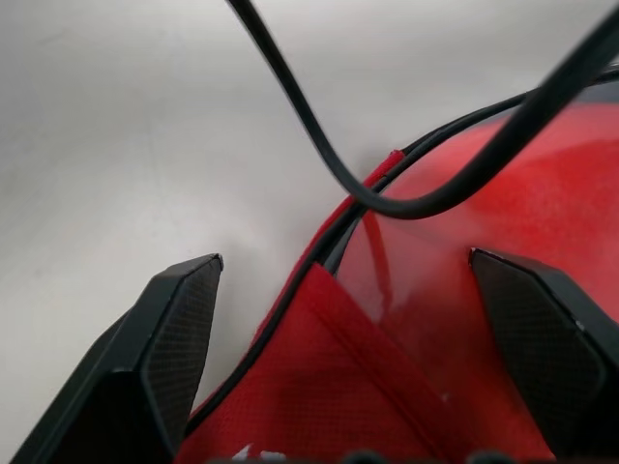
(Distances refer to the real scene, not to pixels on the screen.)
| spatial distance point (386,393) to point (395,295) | 2.5 cm. |
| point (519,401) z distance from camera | 8.1 cm. |
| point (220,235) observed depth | 12.1 cm. |
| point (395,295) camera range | 10.1 cm. |
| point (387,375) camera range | 8.8 cm. |
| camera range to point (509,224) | 10.4 cm. |
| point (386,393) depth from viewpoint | 8.7 cm. |
